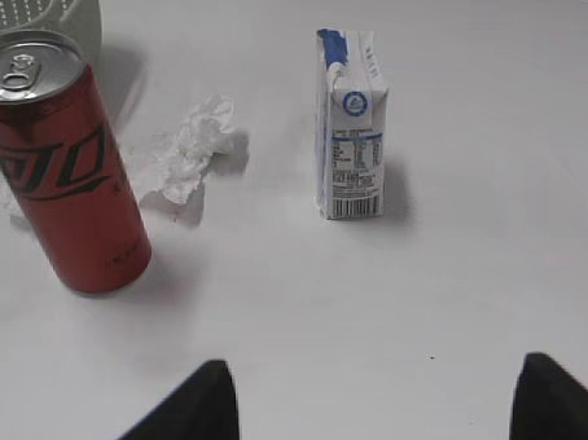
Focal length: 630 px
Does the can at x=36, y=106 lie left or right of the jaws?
left
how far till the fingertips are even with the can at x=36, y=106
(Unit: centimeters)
~18.5 centimeters
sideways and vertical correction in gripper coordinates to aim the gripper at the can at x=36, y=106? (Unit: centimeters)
left: 14.3 centimeters, up: 2.6 centimeters
